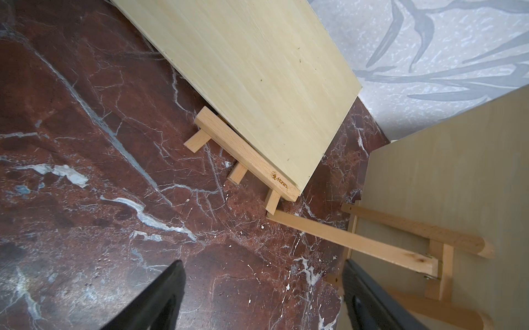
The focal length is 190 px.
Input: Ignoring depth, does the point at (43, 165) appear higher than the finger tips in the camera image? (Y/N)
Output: Y
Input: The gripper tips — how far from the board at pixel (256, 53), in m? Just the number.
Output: 0.306
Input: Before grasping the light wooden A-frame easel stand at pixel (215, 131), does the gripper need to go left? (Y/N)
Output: Y
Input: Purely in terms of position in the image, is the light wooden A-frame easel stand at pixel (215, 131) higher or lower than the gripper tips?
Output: higher
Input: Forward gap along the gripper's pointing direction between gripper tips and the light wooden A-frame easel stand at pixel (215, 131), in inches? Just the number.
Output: 7.1
